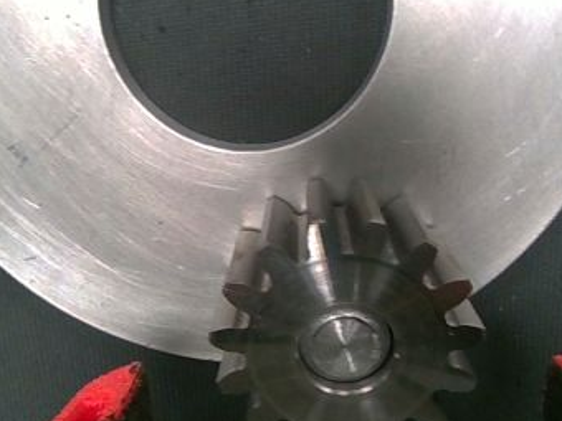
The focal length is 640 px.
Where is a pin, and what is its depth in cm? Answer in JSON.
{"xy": [346, 345], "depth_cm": 9.8}
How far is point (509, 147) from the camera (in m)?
0.115
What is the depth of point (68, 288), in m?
0.126
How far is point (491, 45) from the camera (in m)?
0.110
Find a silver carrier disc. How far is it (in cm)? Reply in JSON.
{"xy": [519, 71], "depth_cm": 11.1}
